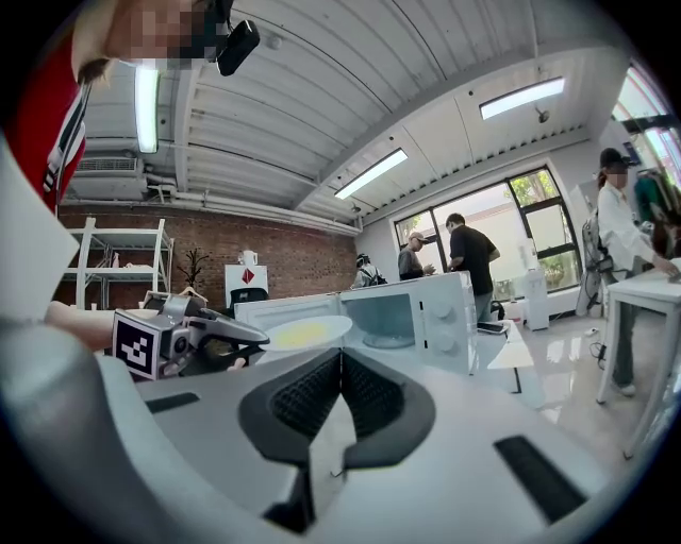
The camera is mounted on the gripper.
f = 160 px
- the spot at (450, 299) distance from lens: 0.276 m
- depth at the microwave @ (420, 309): 0.336 m
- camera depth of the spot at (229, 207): 1.864 m
